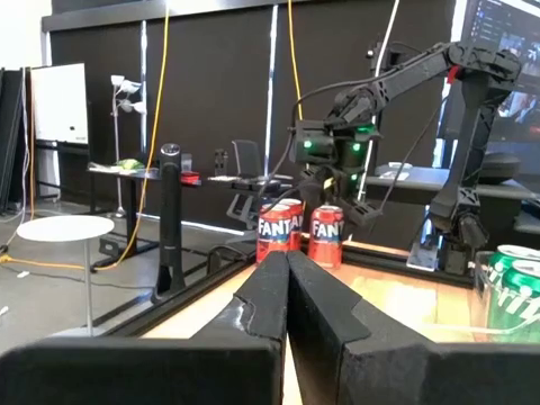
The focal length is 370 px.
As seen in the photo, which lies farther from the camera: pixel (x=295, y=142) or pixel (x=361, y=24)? Pixel (x=361, y=24)
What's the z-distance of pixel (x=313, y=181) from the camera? 0.66 m
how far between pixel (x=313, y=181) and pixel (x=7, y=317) 2.15 m
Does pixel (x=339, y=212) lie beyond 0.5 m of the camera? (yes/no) Yes
